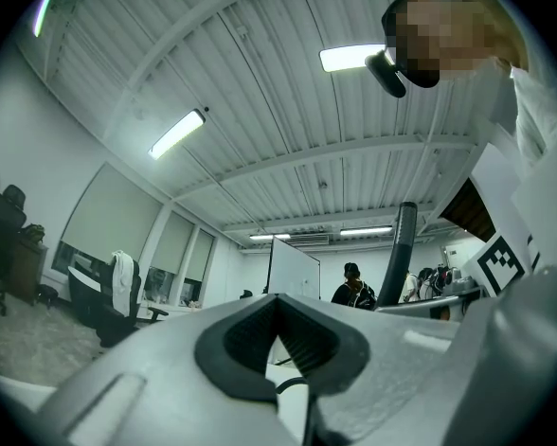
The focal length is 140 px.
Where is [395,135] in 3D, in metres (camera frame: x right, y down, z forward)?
(1.482, -1.092, 1.337)

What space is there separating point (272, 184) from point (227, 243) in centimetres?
280.7

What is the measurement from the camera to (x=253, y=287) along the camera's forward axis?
408.4cm

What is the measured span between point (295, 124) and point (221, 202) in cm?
226.6

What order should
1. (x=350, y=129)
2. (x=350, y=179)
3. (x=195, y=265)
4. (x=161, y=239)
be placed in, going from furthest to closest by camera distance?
1. (x=195, y=265)
2. (x=161, y=239)
3. (x=350, y=179)
4. (x=350, y=129)

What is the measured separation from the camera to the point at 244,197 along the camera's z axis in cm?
283.4

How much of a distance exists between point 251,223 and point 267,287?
8.476 feet

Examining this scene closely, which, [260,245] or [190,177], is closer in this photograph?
[190,177]

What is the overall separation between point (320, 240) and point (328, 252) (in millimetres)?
539

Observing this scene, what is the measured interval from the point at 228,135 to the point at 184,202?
2.13 m

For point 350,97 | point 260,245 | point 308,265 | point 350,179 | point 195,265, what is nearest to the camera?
point 350,97

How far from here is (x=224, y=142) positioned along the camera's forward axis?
1729 millimetres

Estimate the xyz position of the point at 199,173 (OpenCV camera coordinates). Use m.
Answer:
(-1.423, -0.890, 2.287)

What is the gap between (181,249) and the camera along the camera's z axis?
2999 millimetres

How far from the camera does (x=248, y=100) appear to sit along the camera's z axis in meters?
1.24

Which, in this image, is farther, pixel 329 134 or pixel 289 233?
pixel 289 233

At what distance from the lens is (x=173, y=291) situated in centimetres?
261.3

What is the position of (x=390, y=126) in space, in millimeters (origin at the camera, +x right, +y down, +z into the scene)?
(1370, -1166, 1271)

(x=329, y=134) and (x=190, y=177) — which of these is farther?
(x=190, y=177)

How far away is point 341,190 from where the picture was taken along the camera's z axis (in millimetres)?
2409

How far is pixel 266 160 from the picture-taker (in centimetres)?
196.3

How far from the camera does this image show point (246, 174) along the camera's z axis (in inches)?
79.87

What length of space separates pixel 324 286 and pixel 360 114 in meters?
3.80
